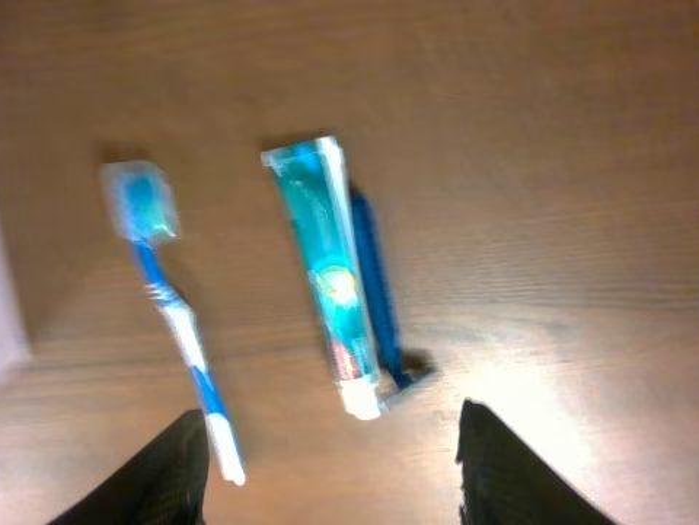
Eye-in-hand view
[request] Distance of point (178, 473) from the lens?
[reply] 3.0 inches
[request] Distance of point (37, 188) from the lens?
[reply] 8.9 inches
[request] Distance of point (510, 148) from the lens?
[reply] 9.7 inches
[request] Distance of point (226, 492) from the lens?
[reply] 11.3 inches
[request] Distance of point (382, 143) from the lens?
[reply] 9.4 inches
